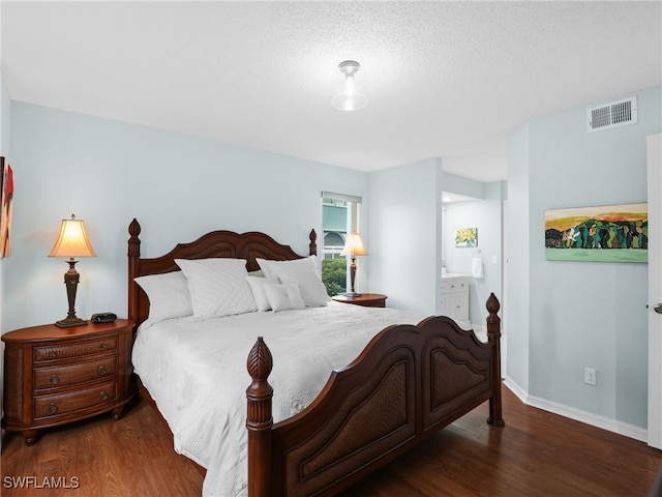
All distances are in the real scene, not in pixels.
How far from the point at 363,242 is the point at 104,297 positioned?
331cm

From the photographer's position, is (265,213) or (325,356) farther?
(265,213)

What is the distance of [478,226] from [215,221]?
4.54m

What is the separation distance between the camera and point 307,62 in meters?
2.19

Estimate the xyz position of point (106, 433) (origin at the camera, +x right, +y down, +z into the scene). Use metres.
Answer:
(-1.62, 1.33, 2.55)

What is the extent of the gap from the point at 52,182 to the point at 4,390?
1.58 meters

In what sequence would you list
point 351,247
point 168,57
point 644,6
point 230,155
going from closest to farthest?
point 644,6
point 168,57
point 230,155
point 351,247

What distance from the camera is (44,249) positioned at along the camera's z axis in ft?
9.34

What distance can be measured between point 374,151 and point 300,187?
1034 millimetres

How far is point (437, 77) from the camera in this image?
2373 mm

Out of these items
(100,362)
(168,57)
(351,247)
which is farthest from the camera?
(351,247)

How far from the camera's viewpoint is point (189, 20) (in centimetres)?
180

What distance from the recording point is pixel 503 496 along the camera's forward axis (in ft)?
6.23

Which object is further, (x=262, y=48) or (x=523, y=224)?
(x=523, y=224)

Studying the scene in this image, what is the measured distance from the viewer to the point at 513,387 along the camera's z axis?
341 centimetres

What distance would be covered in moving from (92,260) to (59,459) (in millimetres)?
1520

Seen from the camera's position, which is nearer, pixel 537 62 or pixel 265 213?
pixel 537 62

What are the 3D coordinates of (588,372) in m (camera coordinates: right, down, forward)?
(2.04, 0.98, 2.80)

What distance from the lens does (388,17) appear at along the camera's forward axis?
1.77 meters

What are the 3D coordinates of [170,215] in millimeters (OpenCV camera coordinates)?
(-1589, -322, 3492)

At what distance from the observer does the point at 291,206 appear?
440cm

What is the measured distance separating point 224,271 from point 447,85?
2.34m

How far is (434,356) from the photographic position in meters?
2.20
